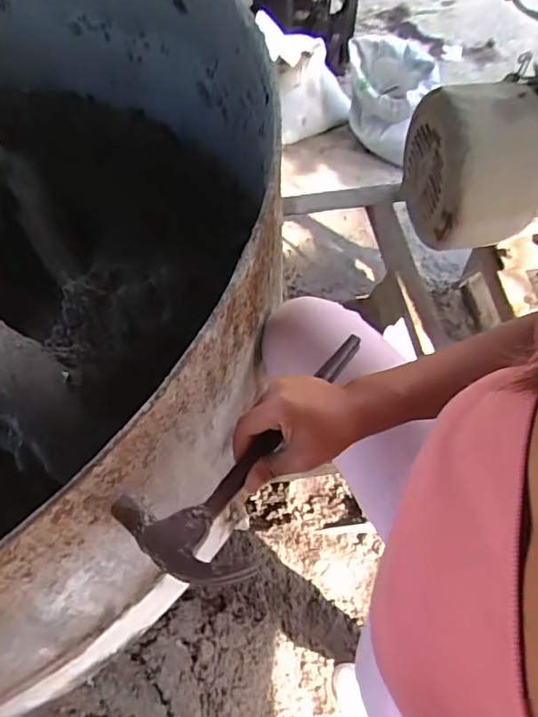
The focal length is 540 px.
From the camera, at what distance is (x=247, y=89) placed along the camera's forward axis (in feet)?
2.532

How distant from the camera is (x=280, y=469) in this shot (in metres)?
0.456

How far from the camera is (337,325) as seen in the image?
65.7 cm

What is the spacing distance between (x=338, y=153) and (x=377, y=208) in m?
1.064

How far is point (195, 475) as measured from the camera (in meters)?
0.617

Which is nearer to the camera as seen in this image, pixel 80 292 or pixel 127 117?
pixel 80 292

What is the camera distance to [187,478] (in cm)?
60.0

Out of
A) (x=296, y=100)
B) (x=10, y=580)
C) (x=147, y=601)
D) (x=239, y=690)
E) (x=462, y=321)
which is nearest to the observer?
(x=10, y=580)

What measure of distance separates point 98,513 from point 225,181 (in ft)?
2.698

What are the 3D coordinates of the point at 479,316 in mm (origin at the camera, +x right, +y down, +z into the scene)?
(492, -96, 1261)

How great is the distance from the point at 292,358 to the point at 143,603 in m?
0.383

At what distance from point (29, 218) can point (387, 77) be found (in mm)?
1665

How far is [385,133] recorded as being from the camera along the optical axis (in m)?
2.096

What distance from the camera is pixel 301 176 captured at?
220.5cm

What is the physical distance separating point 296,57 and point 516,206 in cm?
155.2

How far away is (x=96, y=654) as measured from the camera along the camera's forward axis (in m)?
0.710

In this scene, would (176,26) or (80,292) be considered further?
(176,26)

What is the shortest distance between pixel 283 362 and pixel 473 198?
410mm

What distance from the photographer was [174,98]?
1.196 metres

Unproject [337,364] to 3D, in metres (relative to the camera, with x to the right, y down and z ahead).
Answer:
(0.068, 0.006, 0.536)

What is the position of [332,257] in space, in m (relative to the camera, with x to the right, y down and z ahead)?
(0.224, -0.359, 1.924)

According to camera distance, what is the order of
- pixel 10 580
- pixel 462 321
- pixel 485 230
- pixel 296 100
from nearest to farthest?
pixel 10 580 → pixel 485 230 → pixel 462 321 → pixel 296 100

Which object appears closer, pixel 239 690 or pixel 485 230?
pixel 485 230
